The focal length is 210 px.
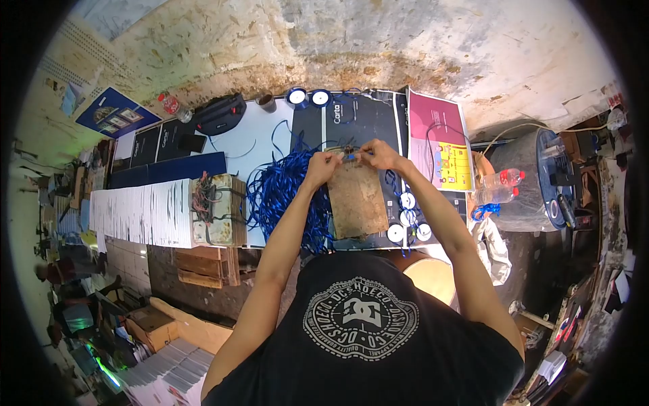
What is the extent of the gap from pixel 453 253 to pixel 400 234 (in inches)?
13.86

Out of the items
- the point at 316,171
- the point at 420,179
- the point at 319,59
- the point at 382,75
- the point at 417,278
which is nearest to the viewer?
the point at 420,179

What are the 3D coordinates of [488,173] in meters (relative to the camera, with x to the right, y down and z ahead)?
(0.982, -0.174, 0.944)

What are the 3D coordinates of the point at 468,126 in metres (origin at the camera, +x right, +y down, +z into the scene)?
(0.875, -0.458, 0.972)

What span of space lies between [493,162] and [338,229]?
1.17m

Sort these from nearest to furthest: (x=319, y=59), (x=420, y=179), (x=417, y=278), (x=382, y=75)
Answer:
(x=420, y=179)
(x=319, y=59)
(x=382, y=75)
(x=417, y=278)

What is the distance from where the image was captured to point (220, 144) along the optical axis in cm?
79.1

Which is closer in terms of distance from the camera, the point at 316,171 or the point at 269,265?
the point at 269,265

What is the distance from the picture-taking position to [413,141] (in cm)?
72.2

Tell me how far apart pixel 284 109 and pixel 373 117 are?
1.160 feet

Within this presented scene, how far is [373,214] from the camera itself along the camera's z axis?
1.973 ft

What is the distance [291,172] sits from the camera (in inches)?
25.95

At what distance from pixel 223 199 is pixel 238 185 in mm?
90

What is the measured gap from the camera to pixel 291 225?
17.39 inches

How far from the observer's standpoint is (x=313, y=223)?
0.69m

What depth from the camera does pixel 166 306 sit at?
164.6 centimetres

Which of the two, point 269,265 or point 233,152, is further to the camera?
point 233,152

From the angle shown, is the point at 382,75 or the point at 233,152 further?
the point at 233,152

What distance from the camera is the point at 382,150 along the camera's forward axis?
1.608ft

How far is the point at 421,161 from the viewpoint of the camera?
71.8 cm

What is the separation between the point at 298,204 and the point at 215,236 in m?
0.33

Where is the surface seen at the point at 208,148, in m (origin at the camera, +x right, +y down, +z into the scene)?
(-0.518, -0.240, 0.798)

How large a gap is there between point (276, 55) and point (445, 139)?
715 mm
